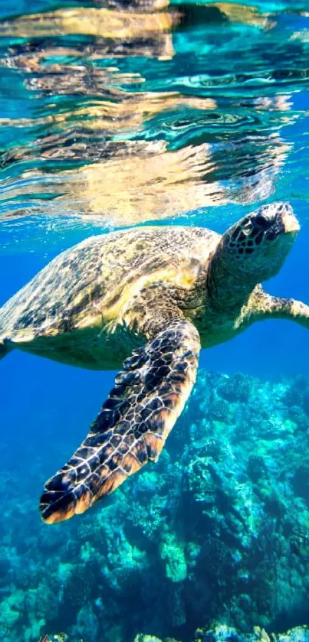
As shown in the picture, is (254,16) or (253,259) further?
(254,16)

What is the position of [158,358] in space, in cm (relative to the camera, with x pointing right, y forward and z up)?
(3, 335, -32)

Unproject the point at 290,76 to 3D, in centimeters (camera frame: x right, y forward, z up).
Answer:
(252, 727, 452)

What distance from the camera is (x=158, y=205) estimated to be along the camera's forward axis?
1697 cm

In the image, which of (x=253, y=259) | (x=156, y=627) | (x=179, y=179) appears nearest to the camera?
(x=253, y=259)

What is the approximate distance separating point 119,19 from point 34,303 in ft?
13.3

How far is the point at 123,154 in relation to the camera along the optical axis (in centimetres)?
1002

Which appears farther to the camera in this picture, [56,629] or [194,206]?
[194,206]

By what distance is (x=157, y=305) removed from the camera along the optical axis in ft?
14.9

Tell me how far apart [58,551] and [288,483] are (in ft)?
28.3

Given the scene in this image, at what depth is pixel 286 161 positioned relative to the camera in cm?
1366

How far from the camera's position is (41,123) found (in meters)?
7.59

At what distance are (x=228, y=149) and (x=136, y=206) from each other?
634 centimetres

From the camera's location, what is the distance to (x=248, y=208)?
2223 cm

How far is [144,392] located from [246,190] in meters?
14.9

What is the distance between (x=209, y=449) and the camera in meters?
13.2

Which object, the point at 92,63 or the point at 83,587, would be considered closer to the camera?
the point at 92,63

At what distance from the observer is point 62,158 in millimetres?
9586

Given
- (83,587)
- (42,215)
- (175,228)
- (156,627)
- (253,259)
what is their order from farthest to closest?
(42,215)
(83,587)
(156,627)
(175,228)
(253,259)

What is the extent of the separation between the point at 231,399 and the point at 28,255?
69.7ft

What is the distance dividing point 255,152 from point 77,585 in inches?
518

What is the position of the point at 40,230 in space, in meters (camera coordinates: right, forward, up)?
(-5.93, 20.42, 4.70)

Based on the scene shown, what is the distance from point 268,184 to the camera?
16516 millimetres
